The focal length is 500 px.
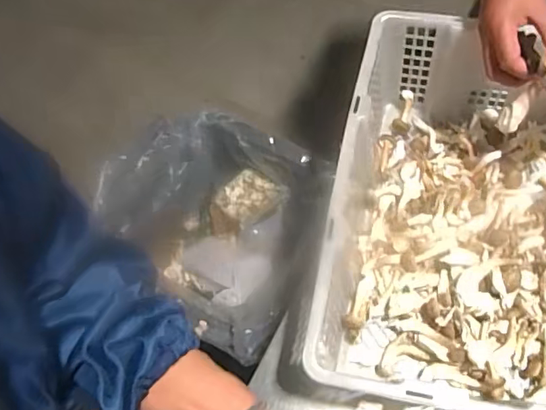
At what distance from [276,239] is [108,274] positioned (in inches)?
28.63

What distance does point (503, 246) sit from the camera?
2.027 ft

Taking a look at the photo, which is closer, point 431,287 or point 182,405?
point 182,405

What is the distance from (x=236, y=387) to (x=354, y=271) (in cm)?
30.6

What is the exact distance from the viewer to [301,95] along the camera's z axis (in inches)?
70.87

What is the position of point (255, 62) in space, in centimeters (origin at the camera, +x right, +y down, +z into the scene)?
(-5.3, -52.6, 195.0)

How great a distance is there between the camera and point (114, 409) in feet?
1.22

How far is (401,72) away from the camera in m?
0.74

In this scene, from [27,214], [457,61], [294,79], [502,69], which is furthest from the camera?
[294,79]

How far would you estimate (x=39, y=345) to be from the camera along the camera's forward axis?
0.34 m

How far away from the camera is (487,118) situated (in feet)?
2.42

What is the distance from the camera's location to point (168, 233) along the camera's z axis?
120.6cm

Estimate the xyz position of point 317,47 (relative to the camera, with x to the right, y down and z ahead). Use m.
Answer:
(0.176, -0.583, 1.912)

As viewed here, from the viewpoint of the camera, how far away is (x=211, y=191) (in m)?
1.19

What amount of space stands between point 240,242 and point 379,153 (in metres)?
0.50

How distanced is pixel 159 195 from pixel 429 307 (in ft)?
2.24

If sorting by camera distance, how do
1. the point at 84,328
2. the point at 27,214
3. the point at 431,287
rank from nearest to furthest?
the point at 27,214 < the point at 84,328 < the point at 431,287

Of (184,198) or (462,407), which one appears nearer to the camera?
(462,407)

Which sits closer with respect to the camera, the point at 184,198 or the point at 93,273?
the point at 93,273

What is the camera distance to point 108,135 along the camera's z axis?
1921 mm

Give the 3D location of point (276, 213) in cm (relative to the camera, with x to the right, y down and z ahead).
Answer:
(1.3, 2.0, 113.5)

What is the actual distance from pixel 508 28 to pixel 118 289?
0.48m

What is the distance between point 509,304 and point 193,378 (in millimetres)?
423
